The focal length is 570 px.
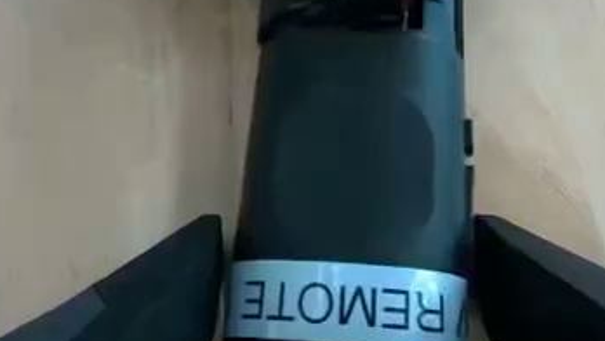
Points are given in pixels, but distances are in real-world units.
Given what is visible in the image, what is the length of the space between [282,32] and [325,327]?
0.053 metres

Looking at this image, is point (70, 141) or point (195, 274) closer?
point (195, 274)

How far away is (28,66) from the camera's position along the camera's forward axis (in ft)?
0.411

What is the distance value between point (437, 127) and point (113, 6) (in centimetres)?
8.1

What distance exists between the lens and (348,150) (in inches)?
3.57

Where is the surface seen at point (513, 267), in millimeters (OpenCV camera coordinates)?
(34, 15, 90)

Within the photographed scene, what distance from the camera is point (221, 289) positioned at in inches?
4.18

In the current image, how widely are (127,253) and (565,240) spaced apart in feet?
0.273

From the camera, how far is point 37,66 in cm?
12.5

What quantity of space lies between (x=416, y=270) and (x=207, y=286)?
0.034m

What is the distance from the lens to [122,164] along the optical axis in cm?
11.6

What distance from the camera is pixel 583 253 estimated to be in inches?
4.12

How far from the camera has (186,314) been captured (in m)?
0.082

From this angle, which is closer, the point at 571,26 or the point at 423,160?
the point at 423,160

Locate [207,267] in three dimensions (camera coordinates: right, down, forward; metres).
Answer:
(-0.015, 0.016, 0.092)

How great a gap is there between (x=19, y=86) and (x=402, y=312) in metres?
0.096

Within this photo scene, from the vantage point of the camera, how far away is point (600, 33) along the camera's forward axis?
0.120 metres

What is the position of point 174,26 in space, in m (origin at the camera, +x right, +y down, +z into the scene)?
(-0.029, -0.032, 0.127)

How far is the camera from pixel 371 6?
0.099 meters

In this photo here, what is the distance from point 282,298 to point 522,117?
0.209 feet

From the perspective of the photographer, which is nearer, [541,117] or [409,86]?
[409,86]
